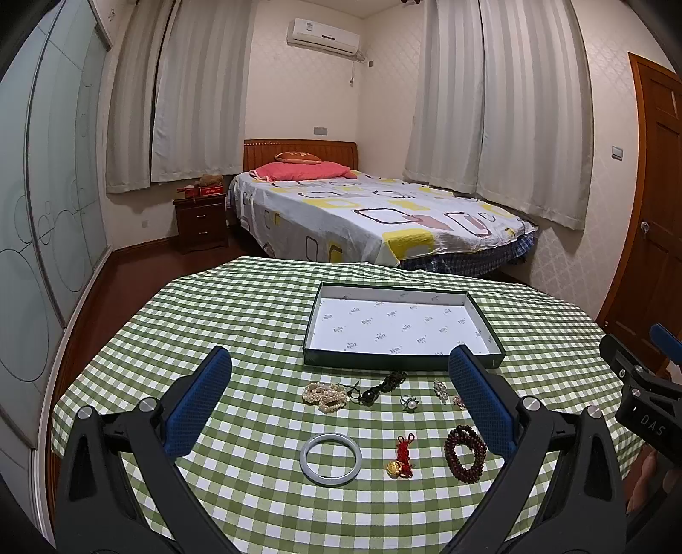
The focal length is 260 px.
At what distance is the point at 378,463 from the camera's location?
9.48 inches

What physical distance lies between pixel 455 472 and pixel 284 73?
3.112 metres

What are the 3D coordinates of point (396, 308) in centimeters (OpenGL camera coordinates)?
(11.6, -6.9, -53.6)

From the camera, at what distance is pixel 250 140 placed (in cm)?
225.2

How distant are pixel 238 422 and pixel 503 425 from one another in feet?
1.029

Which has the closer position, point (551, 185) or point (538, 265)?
point (551, 185)

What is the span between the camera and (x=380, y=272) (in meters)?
0.715

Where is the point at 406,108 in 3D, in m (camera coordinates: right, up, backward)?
(0.653, 1.670, -2.199)

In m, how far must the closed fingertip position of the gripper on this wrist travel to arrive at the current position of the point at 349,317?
0.377

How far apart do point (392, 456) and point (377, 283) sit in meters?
0.424

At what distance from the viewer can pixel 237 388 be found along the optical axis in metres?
0.328

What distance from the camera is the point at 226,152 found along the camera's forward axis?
210.4cm

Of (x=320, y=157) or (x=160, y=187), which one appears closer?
(x=160, y=187)

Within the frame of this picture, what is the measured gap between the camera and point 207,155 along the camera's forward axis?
2.033m

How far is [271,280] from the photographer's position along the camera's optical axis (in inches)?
24.60

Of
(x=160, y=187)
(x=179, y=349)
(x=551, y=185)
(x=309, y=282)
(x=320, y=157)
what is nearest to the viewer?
(x=179, y=349)

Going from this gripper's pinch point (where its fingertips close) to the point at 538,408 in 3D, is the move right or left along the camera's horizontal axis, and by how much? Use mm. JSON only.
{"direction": "right", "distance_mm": 63}

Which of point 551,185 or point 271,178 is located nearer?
point 551,185

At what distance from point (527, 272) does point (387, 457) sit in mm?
1921

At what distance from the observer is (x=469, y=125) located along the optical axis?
1610 mm

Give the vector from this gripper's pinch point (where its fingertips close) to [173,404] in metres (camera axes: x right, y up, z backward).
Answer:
(-0.055, -0.008, 0.064)

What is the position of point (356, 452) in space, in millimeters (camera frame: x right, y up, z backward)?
(18, -201, -249)

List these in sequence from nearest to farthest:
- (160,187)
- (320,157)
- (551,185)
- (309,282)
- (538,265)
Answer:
(309,282)
(551,185)
(538,265)
(160,187)
(320,157)

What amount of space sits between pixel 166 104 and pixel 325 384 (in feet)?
8.206

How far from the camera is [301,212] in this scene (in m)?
1.150

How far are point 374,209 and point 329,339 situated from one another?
779 mm

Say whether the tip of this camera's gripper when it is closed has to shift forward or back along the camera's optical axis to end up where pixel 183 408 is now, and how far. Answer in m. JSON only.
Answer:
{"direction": "back", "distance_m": 0.064}
